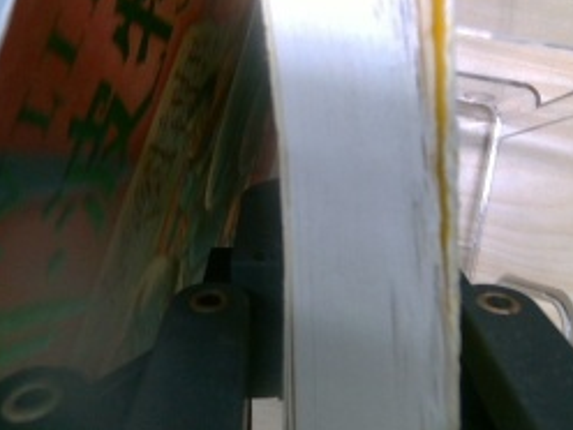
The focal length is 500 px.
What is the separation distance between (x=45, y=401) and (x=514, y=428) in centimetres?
5.6

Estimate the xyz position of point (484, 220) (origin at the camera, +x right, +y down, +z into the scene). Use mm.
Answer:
(112, 3, 288)

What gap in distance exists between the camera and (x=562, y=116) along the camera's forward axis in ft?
0.942

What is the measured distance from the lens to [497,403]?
62mm

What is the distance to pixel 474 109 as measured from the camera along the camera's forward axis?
0.285 meters

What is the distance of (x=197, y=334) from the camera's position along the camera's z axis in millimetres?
71

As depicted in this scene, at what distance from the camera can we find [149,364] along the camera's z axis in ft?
0.214

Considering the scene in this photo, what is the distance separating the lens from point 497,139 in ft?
0.939

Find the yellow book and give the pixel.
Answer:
(361, 181)

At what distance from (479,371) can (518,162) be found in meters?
0.248

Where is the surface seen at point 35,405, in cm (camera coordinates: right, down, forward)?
(-3.1, 2.4, 6.3)

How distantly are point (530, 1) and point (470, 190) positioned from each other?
0.493ft

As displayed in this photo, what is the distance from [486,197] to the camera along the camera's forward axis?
0.287 m

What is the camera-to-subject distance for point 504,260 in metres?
0.290

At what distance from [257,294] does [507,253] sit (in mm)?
243
